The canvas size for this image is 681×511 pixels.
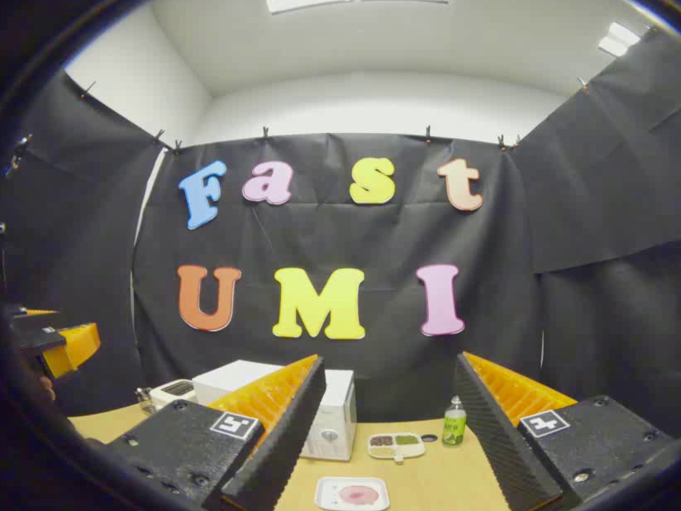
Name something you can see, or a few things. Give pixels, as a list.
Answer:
- plate (352,494)

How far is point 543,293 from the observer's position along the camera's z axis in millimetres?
777

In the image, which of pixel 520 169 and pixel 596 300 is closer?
pixel 596 300

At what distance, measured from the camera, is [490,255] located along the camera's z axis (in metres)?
0.90

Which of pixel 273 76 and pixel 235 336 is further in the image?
pixel 273 76

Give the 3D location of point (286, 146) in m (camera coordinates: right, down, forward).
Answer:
(-0.265, -0.562, 1.112)

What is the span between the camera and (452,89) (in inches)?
60.41

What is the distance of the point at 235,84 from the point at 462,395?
272.7 cm

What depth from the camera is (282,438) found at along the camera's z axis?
74mm

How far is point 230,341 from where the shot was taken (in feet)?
2.98

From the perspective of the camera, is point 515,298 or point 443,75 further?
point 443,75

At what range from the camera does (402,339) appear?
871mm

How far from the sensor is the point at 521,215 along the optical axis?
0.90 meters

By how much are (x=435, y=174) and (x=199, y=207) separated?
3.350ft

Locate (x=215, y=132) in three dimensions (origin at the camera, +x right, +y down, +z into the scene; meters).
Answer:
(-1.017, -1.058, 1.684)

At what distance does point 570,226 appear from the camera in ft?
2.14

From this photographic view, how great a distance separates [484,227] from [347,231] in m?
0.54

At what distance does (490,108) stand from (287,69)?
1714 mm
